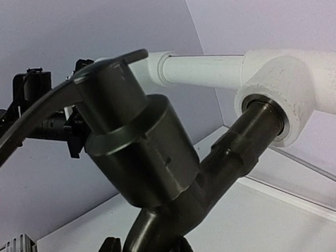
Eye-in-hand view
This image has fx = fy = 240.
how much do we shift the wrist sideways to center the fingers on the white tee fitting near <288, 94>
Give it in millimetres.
right by 62 mm

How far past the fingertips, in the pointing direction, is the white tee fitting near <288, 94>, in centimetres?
3.0 cm

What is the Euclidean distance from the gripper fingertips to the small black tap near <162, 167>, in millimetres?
49 mm

